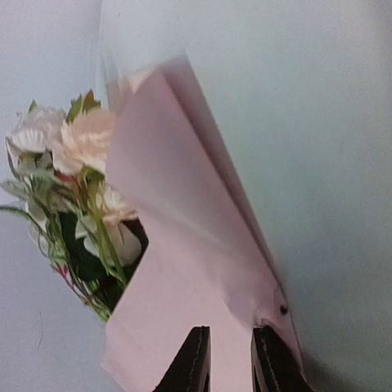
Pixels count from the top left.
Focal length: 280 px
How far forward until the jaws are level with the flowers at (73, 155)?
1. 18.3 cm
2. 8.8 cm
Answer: 2
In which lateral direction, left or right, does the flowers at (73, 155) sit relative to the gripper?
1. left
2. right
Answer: 1
